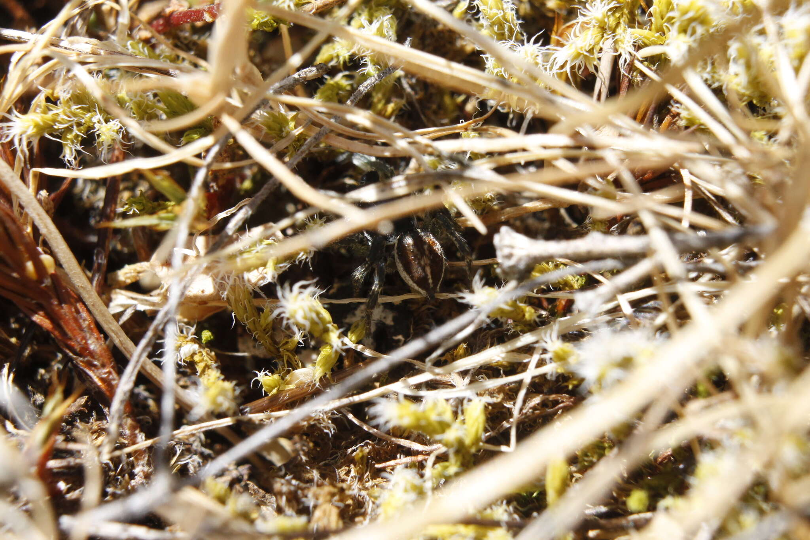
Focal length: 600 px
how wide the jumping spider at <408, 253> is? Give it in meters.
roughly 0.011 m

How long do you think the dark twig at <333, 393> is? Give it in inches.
Roughly 1.4 in at its longest.

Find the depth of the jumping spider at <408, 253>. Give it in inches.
Looks like 2.1 in.

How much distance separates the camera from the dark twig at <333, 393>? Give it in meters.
I'd say 0.038 m.

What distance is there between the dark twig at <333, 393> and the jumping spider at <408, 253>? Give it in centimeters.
That's roughly 1.9 cm.

